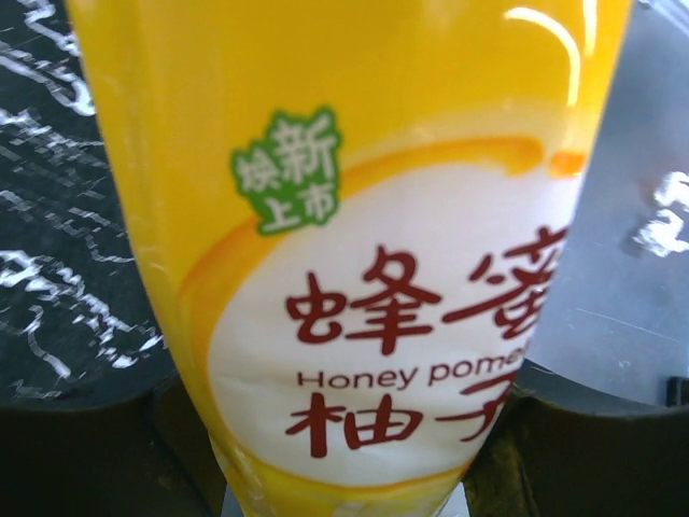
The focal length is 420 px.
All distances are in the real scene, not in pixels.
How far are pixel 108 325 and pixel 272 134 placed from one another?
288 millimetres

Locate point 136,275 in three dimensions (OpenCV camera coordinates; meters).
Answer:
(-0.148, 0.009, 0.295)

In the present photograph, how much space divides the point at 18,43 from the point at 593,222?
0.55 meters

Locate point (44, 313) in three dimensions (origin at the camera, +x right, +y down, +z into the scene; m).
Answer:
(-0.197, 0.034, 0.271)

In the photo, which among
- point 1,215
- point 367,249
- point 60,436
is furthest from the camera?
point 1,215

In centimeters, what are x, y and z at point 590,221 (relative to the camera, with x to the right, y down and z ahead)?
(27.8, -4.7, 47.4)

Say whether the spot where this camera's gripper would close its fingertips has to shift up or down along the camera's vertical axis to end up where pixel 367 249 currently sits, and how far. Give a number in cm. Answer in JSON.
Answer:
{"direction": "up", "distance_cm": 2.1}

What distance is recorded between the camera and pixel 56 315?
0.27 meters

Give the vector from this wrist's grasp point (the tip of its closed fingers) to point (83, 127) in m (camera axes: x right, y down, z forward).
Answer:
(-0.184, -0.114, 0.144)

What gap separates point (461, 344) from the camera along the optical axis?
60 millimetres

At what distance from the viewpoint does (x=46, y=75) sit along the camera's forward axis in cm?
28.9

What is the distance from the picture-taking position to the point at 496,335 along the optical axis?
0.06 meters

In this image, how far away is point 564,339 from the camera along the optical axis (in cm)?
43.8

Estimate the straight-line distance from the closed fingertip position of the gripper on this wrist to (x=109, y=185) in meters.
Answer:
0.23

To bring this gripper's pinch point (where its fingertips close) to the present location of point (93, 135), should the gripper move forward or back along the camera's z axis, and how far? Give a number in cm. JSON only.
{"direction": "forward", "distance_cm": 14.6}

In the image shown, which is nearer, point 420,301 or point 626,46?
point 420,301

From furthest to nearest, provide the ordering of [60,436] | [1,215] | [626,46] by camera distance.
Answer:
[626,46] > [1,215] > [60,436]

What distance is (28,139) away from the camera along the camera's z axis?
11.01 inches

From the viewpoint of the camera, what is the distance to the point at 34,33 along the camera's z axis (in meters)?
0.29

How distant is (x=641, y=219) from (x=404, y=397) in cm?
57.1

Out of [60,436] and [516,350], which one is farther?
[516,350]

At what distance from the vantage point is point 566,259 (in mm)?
453

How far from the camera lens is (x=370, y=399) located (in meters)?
0.06

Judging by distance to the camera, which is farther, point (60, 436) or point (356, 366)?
point (356, 366)

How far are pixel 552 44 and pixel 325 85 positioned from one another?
2.5 cm

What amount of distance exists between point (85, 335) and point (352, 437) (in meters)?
0.28

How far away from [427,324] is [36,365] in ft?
0.99
